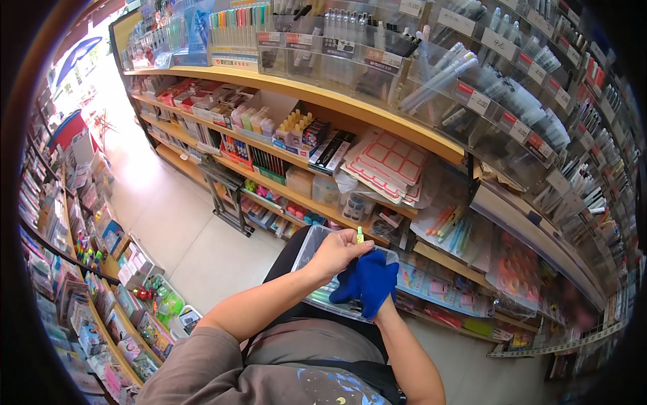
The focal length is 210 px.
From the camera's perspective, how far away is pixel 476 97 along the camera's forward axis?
214 millimetres

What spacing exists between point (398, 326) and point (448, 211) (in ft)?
1.123

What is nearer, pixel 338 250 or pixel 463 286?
pixel 338 250

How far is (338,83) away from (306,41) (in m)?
0.098

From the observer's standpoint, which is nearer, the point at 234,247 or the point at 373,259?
the point at 373,259

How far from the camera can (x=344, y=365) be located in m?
0.285

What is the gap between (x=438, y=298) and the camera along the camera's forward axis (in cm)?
61.1

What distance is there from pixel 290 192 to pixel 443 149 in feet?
1.705

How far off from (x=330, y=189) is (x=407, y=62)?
0.416 meters

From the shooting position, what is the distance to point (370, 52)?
244mm

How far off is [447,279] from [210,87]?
1.194 metres

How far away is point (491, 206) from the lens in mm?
270

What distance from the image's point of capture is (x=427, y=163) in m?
0.511

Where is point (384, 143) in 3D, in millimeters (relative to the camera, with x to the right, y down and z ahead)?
(109, -134, 446)

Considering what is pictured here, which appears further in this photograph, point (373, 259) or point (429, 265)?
point (429, 265)

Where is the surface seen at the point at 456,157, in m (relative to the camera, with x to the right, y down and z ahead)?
(0.196, -0.073, 0.290)

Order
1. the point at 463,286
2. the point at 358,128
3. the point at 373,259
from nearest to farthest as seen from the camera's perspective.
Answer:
the point at 373,259 < the point at 358,128 < the point at 463,286

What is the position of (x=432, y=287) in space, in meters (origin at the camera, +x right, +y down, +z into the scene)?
(0.334, 0.295, 0.625)

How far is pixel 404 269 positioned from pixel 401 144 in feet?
1.387

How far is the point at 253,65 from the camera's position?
14.22 inches

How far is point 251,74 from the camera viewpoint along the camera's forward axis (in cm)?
36.4

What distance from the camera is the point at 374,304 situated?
0.305 m

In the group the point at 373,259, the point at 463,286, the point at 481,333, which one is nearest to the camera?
the point at 373,259
